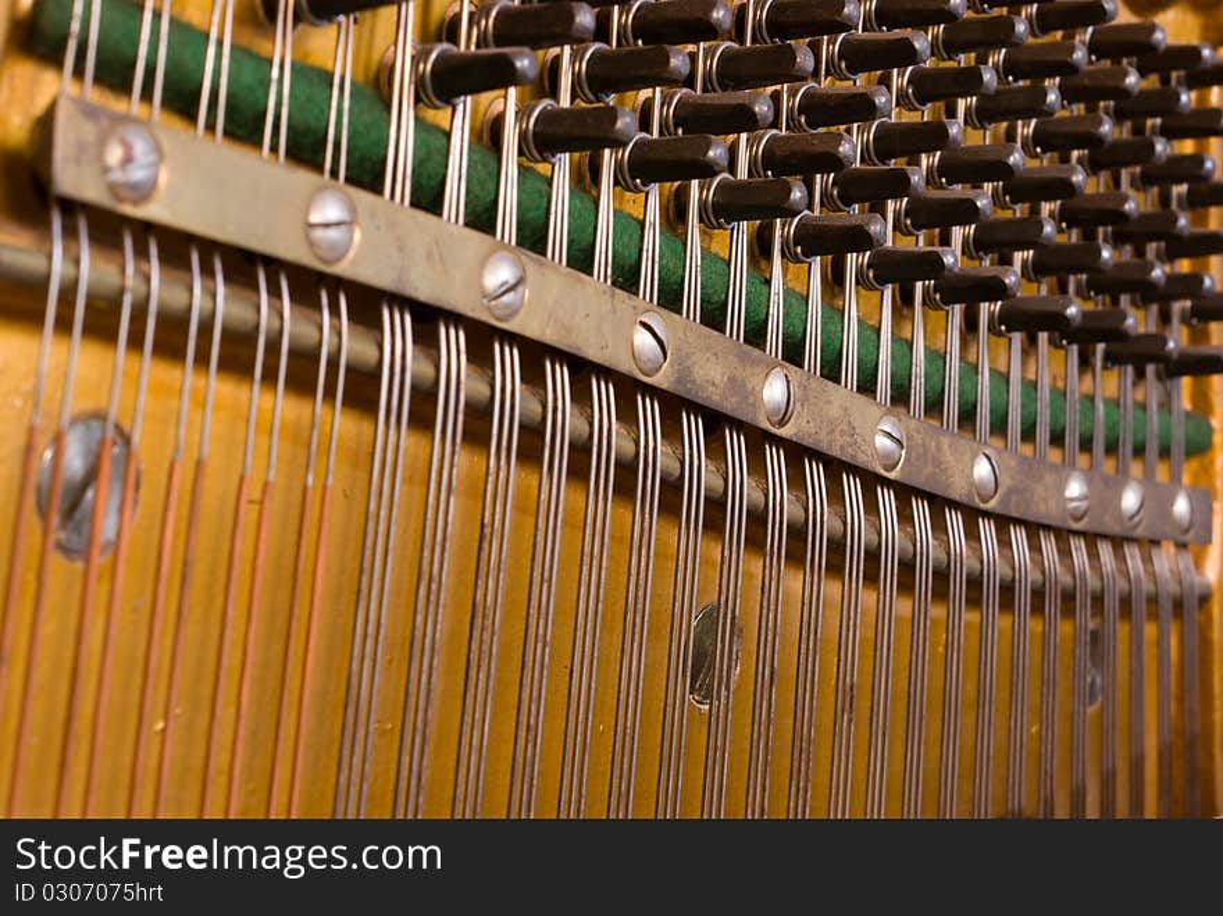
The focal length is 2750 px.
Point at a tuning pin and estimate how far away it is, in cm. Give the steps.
Pixel: (709, 111)
Edges: (639, 109), (772, 113)
Apparent size = √((772 - 639)² + (113 - 109)²) = 133 px
True size ≈ 2.7 cm
Depth = focal length · true size / apparent size = 2750 · 2.7 / 133 = 55.8 cm
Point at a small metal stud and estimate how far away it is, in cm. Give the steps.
Pixel: (131, 163)
Edges: (128, 123), (134, 202)
Apparent size = √((134 - 128)² + (202 - 123)²) = 79 px
True size ≈ 1.3 cm
Depth = focal length · true size / apparent size = 2750 · 1.3 / 79 = 45.3 cm
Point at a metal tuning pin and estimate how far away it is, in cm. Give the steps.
Pixel: (567, 128)
Edges: (489, 131), (635, 127)
Apparent size = √((635 - 489)² + (131 - 127)²) = 146 px
True size ≈ 2.8 cm
Depth = focal length · true size / apparent size = 2750 · 2.8 / 146 = 52.7 cm
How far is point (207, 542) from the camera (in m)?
0.477
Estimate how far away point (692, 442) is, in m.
0.559
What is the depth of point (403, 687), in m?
0.511
